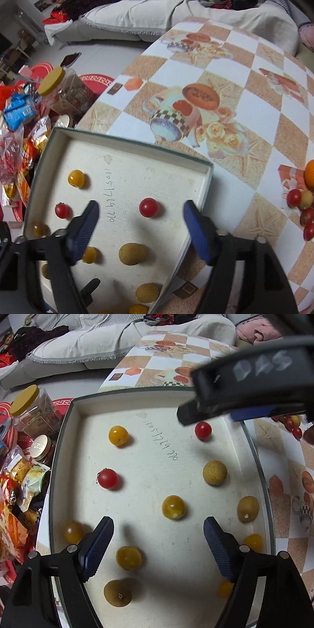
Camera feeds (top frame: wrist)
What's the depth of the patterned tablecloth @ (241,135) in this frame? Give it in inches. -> 5.7 inches
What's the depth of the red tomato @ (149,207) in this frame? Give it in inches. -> 5.4 inches
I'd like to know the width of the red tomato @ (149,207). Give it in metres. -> 0.020 metres
